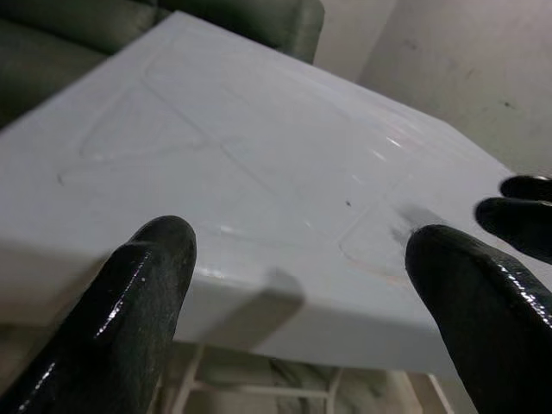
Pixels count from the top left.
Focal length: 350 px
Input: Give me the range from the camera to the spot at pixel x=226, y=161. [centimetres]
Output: 23.7
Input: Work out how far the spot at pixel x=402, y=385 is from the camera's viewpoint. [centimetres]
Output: 111.0
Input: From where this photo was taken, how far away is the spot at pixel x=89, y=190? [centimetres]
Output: 15.5
